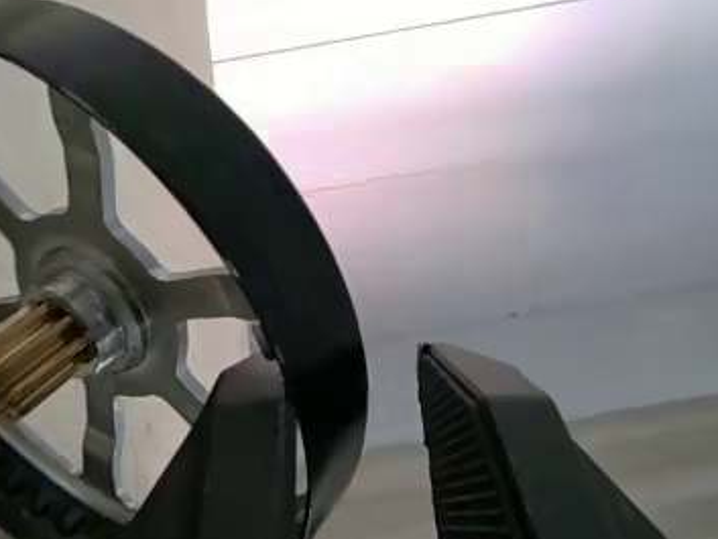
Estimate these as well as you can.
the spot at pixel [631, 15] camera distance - 98.0 centimetres
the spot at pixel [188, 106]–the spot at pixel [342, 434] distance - 4.1 centimetres
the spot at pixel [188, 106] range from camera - 8.7 centimetres
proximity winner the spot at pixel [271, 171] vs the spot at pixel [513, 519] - the spot at pixel [513, 519]
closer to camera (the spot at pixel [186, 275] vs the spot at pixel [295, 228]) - the spot at pixel [295, 228]
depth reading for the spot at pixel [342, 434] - 9.0 centimetres
